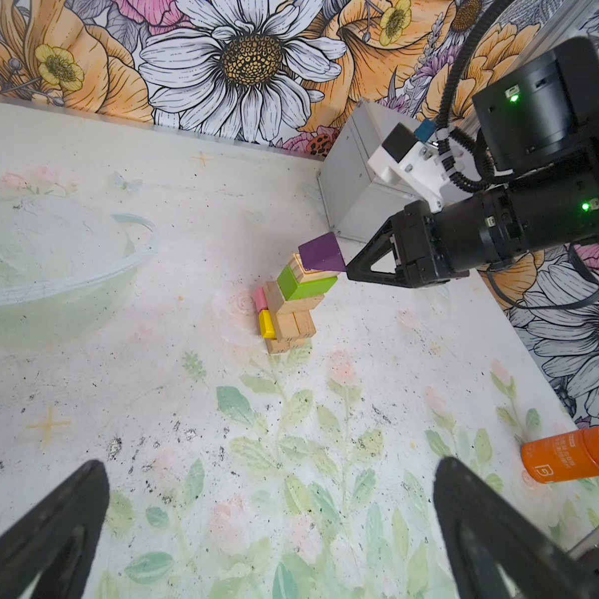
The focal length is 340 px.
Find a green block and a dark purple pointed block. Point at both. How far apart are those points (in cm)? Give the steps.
Green block: pixel (297, 290), depth ≈ 37.3 cm
Dark purple pointed block: pixel (320, 252), depth ≈ 36.1 cm
Difference in the image plane ≈ 4.5 cm
Depth difference = 37.3 − 36.1 = 1.2 cm
Distance = √(difference in the image plane² + depth difference²) = √(4.5² + 1.2²) = 4.7 cm
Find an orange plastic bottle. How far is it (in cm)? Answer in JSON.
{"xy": [590, 452], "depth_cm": 43.1}
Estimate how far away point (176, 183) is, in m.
0.52
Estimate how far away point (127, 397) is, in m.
0.34
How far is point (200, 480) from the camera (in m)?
0.33
